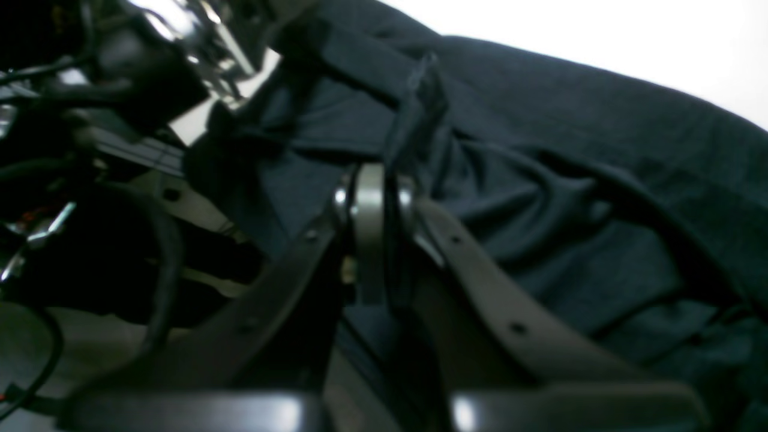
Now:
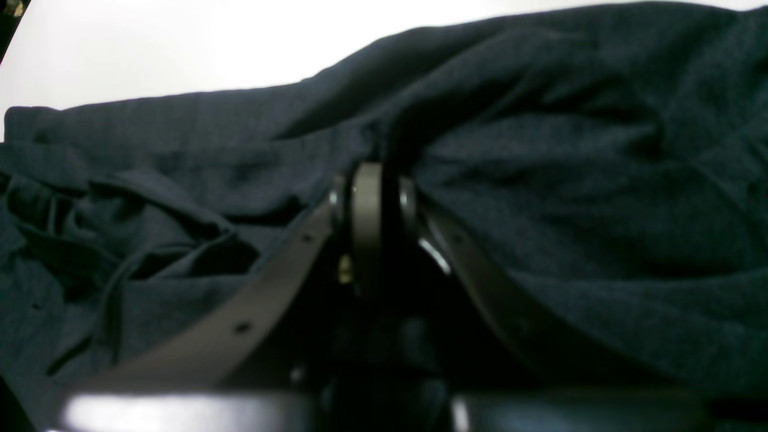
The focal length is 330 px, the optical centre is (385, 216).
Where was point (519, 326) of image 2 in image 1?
on the gripper
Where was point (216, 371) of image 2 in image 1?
on the gripper
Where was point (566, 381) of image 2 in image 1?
on the gripper
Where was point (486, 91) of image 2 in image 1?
out of view
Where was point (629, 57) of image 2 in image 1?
out of view
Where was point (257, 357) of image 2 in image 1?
on the gripper
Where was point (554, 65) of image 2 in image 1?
out of view
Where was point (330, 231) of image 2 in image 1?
on the gripper
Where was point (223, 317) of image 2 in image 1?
on the gripper
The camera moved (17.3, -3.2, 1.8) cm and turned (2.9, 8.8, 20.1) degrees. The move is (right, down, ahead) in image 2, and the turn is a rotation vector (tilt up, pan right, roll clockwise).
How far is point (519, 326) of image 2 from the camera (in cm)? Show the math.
Match in image 1: it moves with the camera, so can't triangulate
Depth ~ 5.7 cm
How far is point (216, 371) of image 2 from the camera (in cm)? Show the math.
Match in image 1: it moves with the camera, so can't triangulate
Depth ~ 4.7 cm
